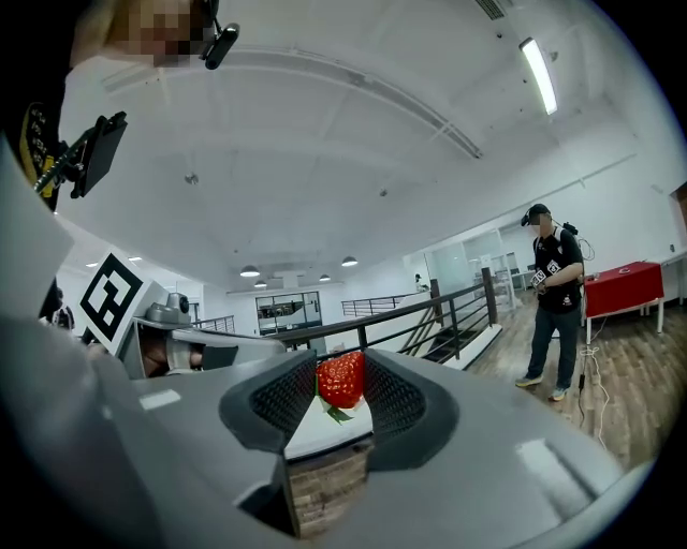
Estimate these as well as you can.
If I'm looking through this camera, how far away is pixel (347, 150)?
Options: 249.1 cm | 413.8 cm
249.1 cm
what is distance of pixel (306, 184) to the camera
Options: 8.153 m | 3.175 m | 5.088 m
3.175 m
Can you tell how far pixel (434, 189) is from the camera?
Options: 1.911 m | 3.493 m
3.493 m
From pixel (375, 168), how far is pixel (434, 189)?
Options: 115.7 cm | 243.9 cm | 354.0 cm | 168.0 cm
168.0 cm
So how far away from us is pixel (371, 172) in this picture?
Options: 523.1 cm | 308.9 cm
308.9 cm
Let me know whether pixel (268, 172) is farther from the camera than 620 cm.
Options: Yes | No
No
